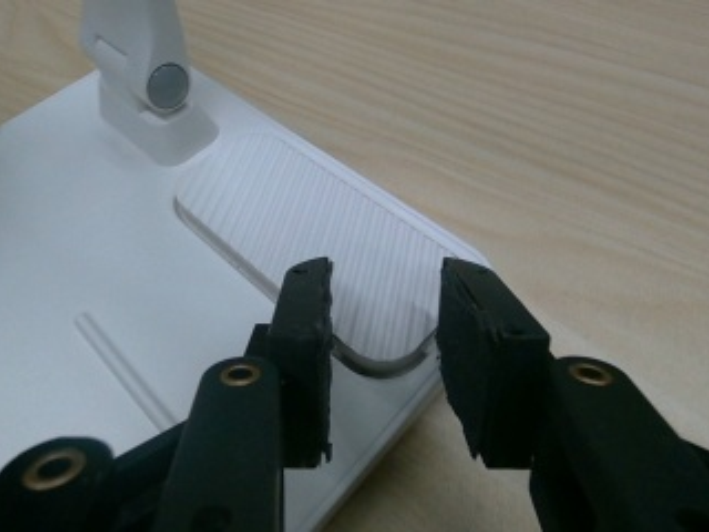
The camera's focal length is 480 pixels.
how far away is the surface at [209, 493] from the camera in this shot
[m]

0.048 m

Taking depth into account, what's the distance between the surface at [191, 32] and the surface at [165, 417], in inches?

7.7 in

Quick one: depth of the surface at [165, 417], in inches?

3.6 in

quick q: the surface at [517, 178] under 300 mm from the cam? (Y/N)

Y

